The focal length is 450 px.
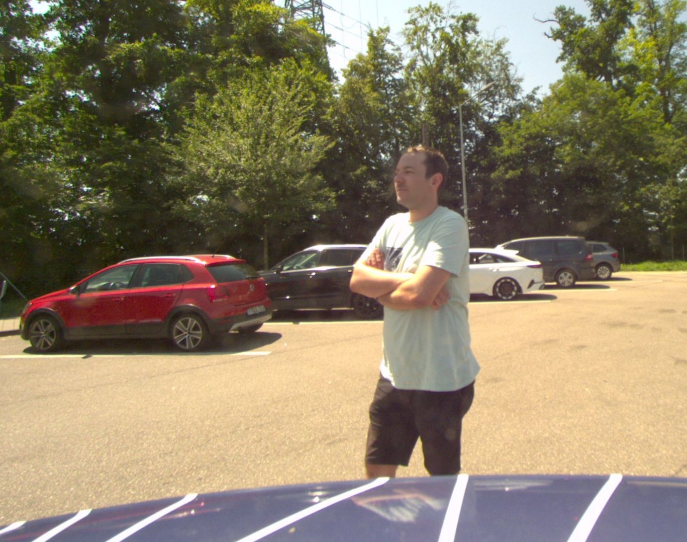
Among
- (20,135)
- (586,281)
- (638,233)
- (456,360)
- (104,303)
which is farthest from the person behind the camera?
(638,233)

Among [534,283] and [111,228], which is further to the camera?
[111,228]

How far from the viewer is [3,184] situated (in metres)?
14.9

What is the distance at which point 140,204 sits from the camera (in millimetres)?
23159

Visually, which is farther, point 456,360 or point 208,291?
point 208,291

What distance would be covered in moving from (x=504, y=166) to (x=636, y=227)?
10222 millimetres

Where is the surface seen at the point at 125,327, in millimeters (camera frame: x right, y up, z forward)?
(-3079, -838, 8090)

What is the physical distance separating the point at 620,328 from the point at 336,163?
19.5 meters

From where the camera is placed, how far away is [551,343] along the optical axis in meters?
6.81

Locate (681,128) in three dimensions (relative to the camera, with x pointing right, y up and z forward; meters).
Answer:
(24.90, 10.50, 27.80)

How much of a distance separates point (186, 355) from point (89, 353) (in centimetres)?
245

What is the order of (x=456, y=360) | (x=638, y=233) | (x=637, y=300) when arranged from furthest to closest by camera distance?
(x=638, y=233)
(x=637, y=300)
(x=456, y=360)

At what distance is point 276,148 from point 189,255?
7282 mm

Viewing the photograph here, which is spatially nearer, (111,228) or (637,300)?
(637,300)

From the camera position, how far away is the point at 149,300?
7959 mm

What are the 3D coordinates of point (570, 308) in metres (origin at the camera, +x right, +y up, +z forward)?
(5.59, -0.95, 10.13)

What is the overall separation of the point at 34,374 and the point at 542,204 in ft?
78.3

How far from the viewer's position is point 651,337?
6.55 meters

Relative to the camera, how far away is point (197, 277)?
7.92 meters

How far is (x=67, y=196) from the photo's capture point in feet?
75.8

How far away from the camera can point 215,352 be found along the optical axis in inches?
331

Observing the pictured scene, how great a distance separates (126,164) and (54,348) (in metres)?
16.4

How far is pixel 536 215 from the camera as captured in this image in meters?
24.2
